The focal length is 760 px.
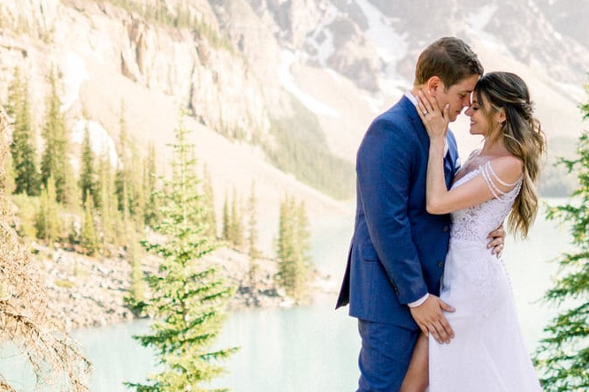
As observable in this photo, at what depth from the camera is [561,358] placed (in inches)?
463

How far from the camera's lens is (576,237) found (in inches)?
479

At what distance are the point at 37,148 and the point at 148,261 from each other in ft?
61.9

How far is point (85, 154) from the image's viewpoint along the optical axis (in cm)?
7175

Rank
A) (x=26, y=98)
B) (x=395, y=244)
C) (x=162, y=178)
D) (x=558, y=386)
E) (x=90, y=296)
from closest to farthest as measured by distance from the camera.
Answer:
(x=395, y=244) < (x=558, y=386) < (x=162, y=178) < (x=90, y=296) < (x=26, y=98)

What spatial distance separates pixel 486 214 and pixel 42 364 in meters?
3.45

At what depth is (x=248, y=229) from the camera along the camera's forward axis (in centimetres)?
7873

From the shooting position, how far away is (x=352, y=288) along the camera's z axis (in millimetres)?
3494

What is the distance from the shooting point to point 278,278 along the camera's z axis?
60545mm

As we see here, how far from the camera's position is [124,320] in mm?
51448

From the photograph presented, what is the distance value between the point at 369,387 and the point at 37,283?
9.53ft

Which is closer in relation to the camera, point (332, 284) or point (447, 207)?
point (447, 207)

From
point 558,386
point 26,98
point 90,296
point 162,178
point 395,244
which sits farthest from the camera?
point 26,98

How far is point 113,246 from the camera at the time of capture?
64.4m

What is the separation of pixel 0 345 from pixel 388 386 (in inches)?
119

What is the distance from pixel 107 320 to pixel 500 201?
49.6m

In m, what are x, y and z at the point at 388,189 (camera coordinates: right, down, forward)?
(0.41, -0.03, 3.26)

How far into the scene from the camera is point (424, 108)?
3342 mm

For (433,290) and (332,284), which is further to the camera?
(332,284)

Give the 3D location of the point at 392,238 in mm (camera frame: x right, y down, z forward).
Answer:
(421, 183, 3230)

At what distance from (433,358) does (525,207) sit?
0.87 meters

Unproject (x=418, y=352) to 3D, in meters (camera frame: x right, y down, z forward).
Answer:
(0.57, 0.72, 3.42)

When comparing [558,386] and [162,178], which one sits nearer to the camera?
[558,386]
